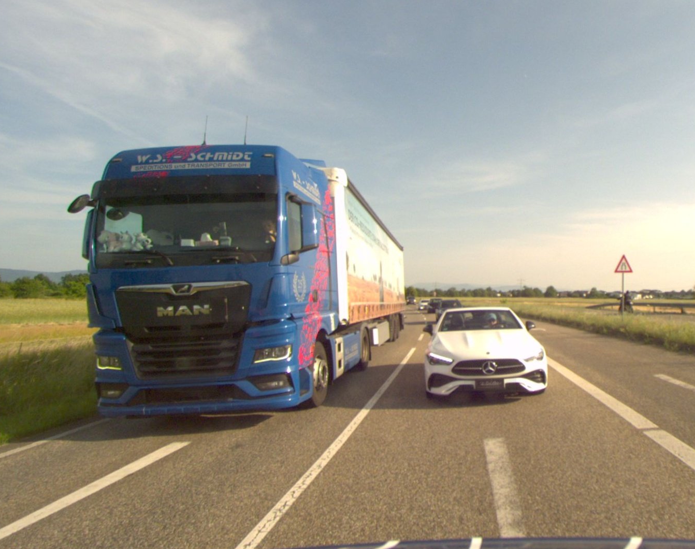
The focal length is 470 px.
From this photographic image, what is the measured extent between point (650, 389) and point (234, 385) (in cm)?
645

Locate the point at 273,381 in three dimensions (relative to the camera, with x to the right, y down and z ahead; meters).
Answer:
(-0.82, 1.30, 6.07)

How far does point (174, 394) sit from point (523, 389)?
442 cm

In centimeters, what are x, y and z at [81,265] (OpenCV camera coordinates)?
(-297, -7, 665)

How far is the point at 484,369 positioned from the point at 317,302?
8.94 feet

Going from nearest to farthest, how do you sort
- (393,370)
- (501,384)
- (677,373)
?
(501,384) → (677,373) → (393,370)

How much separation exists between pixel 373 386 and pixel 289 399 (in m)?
3.43

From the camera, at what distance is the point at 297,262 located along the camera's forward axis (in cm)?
631

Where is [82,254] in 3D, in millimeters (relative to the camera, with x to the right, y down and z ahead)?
(-2971, -206, 6673)

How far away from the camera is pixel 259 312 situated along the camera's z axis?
6.08 meters

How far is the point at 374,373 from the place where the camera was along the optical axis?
11.1 meters

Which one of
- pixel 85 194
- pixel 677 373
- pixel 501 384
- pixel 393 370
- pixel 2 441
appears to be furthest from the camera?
pixel 393 370

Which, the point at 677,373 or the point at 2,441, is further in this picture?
the point at 677,373

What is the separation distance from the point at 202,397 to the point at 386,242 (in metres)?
10.2

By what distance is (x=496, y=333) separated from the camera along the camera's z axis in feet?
27.3

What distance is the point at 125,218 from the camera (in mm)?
6832

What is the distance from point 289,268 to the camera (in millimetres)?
6253

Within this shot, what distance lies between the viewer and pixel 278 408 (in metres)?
6.11

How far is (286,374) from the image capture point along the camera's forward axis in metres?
6.12

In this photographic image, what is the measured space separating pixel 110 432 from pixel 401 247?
1492 centimetres

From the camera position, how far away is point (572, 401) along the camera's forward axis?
662 centimetres

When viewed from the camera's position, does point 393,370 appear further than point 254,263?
Yes
